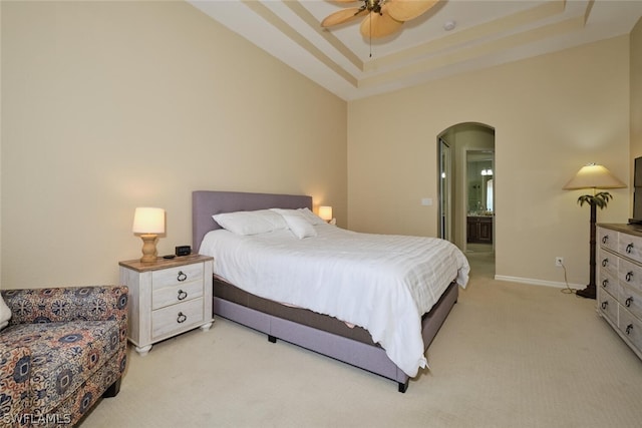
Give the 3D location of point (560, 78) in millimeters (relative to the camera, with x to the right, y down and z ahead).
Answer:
(3023, -1711, 3588)

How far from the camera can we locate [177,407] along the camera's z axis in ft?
5.03

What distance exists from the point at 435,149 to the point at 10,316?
4.83 m

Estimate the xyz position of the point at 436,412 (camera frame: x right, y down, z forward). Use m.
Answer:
(0.61, 1.04, 1.49)

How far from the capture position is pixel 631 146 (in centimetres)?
321

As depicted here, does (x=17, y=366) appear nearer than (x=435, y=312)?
Yes

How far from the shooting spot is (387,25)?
9.36 ft

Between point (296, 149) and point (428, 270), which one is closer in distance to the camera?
point (428, 270)

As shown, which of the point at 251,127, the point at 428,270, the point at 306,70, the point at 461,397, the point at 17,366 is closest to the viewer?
the point at 17,366

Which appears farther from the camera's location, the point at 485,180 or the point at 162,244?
the point at 485,180

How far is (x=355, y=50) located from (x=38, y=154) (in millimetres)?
3863

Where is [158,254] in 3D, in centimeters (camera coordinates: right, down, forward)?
(-150, 37, 263)

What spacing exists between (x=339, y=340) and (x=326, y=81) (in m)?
3.96

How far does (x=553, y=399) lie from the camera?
5.15ft

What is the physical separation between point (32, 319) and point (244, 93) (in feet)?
9.16

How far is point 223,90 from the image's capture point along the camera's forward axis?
3.13 meters

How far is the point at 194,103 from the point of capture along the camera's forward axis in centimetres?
285

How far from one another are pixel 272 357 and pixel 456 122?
4.08 metres

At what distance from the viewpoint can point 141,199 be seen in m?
2.46

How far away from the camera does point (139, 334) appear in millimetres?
2014

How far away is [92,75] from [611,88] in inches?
209

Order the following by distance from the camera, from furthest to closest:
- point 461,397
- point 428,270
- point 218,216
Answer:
point 218,216
point 428,270
point 461,397

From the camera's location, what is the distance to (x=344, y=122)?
5.32 metres
